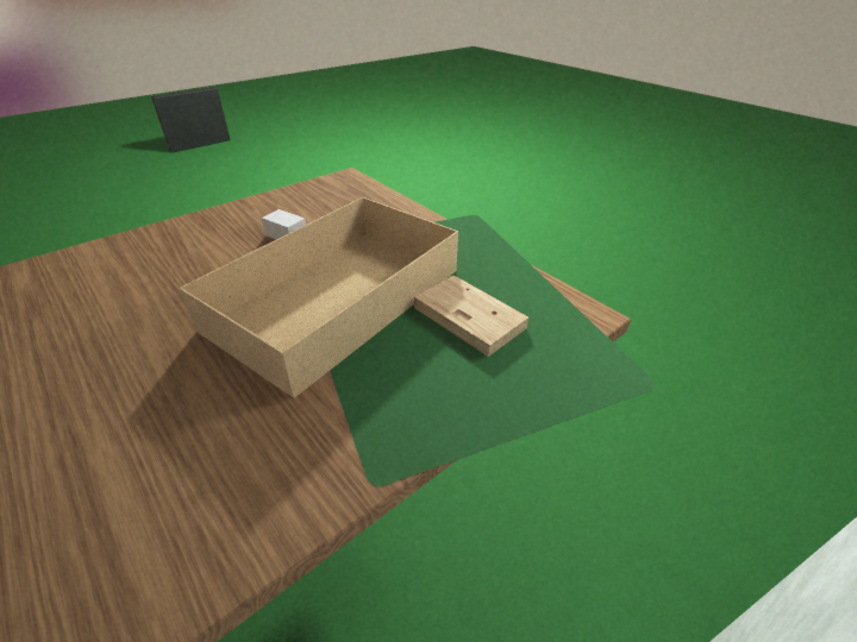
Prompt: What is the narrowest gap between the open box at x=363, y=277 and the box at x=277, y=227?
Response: 3 inches

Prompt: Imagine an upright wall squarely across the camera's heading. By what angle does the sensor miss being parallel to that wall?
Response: 39°

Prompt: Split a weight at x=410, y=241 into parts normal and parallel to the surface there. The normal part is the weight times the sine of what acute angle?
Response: 0°

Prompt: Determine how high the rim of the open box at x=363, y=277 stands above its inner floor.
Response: 3 inches

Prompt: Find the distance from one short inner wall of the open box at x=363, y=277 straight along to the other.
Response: 14 inches

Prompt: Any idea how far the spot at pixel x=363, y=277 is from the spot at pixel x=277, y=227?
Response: 8 inches

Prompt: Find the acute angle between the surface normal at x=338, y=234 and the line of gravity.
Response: 90°

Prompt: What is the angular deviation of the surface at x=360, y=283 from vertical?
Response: 90°

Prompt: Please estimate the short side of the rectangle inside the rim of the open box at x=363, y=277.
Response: 8 inches

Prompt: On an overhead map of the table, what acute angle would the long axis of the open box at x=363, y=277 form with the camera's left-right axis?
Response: 53°

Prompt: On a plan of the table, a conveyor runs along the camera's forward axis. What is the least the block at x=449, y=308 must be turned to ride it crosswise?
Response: 46°

